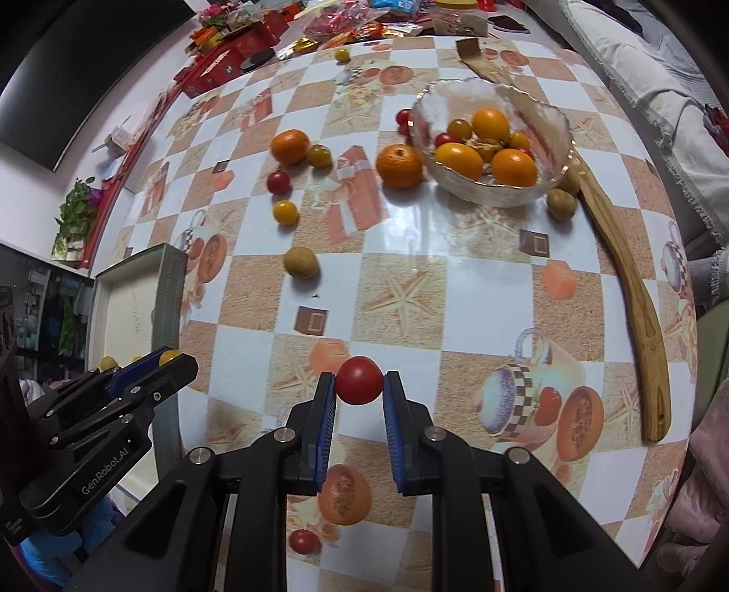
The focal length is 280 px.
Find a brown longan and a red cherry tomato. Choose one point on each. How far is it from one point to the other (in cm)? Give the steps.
Brown longan: pixel (301, 262), depth ≈ 19.5 cm
Red cherry tomato: pixel (359, 380), depth ≈ 11.2 cm
Gap in the image plane ≈ 7.5 cm
Depth gap = 19.5 - 11.2 = 8.3 cm
Distance = sqrt(gap in the image plane^2 + depth gap^2) = sqrt(7.5^2 + 8.3^2) = 11.2 cm
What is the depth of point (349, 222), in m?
0.214
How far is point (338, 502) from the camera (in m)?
0.170
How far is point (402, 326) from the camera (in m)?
0.186
